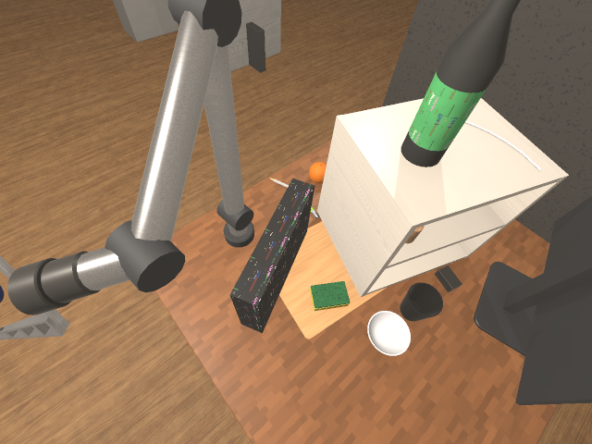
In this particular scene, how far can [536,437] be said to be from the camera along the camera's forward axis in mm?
612

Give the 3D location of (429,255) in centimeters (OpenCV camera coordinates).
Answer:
(37.2, 9.4, 81.7)

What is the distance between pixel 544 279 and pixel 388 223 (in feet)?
1.392

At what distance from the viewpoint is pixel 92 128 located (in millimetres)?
2027

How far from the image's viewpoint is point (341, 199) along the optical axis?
699mm

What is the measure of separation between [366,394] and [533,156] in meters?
0.594

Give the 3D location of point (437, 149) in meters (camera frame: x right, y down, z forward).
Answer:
(0.243, -0.125, 0.505)

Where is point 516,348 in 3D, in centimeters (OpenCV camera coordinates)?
(52.5, 30.0, 69.9)

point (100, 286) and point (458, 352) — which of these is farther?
point (458, 352)

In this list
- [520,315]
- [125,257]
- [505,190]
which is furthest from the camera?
[520,315]

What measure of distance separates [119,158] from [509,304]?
2119mm

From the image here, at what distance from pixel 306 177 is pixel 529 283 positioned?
0.657m

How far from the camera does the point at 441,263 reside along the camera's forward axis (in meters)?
0.807

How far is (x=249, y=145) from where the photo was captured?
6.631 feet

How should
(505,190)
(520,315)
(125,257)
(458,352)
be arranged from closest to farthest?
(125,257) → (505,190) → (458,352) → (520,315)

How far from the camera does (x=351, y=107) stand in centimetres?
231.8

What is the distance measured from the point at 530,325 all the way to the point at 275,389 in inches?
25.39

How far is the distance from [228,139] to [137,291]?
3.986ft

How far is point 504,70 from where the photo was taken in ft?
2.678

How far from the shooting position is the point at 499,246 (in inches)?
34.02

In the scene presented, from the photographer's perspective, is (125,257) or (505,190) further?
(505,190)

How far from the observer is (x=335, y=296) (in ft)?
2.378
